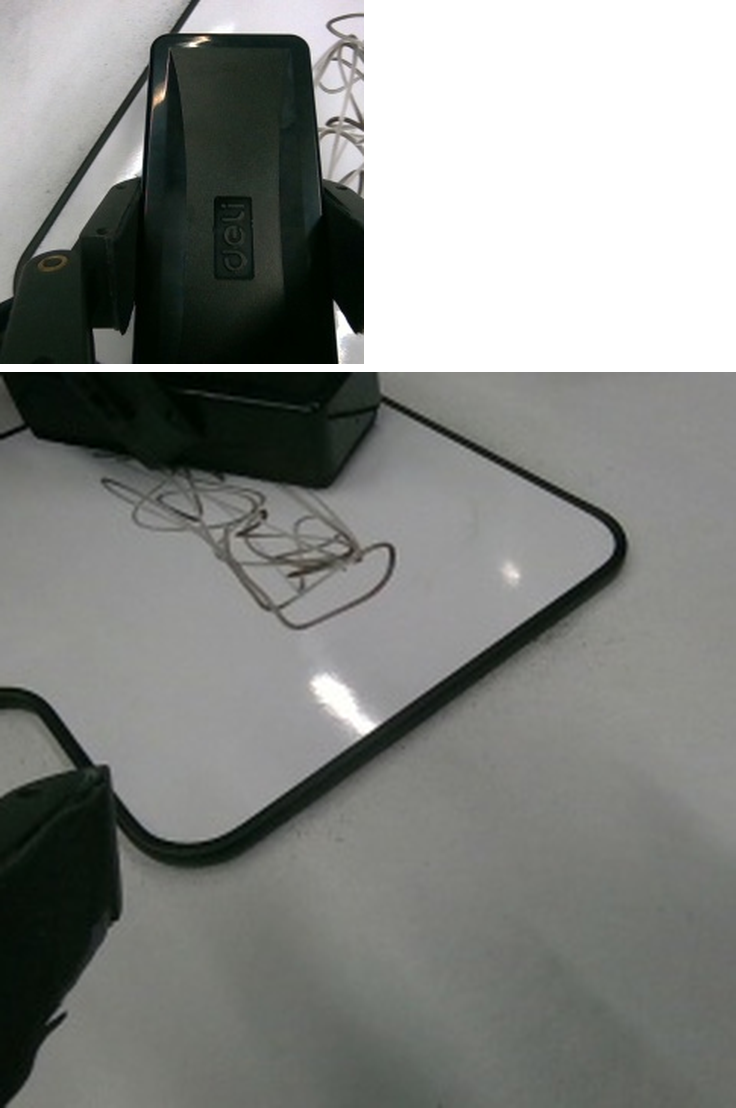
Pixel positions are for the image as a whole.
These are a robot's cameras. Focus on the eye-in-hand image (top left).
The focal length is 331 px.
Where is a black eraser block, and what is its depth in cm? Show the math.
Position in the image: (234, 199)
Edge pixels: (144, 199), (320, 199)
Size in the image = 320 - 144 = 176 px
Physical size: about 4.3 cm
Depth = focal length * physical size / size in the image = 331 * 4.3 / 176 = 8.1 cm
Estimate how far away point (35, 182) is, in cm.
12.7
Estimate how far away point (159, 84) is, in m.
0.086
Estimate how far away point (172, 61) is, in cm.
8.7
